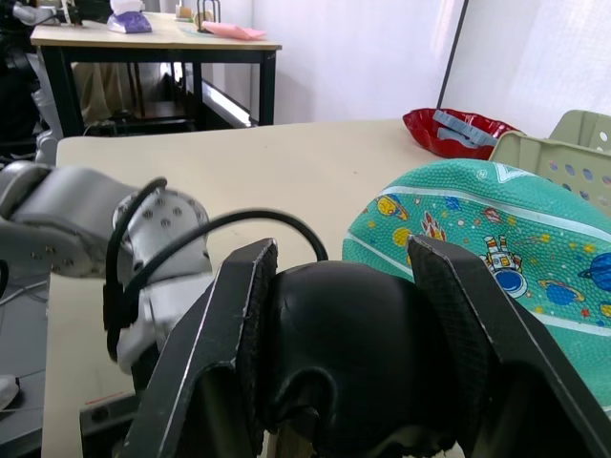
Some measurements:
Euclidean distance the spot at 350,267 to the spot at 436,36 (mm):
1134
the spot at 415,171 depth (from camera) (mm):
270
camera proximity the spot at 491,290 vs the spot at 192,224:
spot at 491,290
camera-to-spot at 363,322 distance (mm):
70
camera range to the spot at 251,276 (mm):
73
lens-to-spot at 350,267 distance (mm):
86
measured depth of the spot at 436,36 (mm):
1025
